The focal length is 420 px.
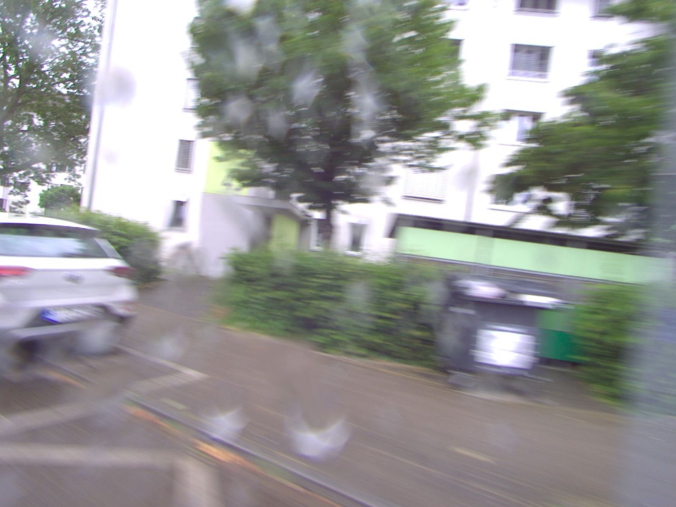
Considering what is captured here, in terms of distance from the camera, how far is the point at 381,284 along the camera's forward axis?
6374 mm

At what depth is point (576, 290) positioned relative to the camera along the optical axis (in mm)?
7167

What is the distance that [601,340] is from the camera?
597 cm

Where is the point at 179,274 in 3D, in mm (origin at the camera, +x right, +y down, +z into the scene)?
(-5510, 700, 14398)

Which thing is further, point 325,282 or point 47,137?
point 47,137

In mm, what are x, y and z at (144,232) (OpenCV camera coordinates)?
(-5608, -577, 12030)

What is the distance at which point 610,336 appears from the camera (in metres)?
6.17

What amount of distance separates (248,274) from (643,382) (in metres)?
6.12

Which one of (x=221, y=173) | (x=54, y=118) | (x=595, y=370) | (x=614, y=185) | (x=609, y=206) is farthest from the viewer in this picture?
(x=54, y=118)

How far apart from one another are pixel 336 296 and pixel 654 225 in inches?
308

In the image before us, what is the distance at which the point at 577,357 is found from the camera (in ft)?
21.2

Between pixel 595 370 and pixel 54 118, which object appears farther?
pixel 54 118

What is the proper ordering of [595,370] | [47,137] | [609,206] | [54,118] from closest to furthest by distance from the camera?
[595,370], [609,206], [47,137], [54,118]

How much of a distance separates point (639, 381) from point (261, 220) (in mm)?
14255

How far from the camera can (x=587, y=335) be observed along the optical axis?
6.38m

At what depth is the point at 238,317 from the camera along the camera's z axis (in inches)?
297

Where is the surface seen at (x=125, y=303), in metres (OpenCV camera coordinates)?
(-2.54, 0.58, 4.94)

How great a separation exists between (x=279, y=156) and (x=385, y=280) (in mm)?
3677

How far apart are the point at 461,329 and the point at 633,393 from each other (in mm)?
2434

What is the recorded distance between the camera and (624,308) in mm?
5648

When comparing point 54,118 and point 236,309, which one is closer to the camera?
point 236,309

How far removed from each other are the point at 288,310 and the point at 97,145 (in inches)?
665

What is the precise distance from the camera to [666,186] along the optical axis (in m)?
7.41
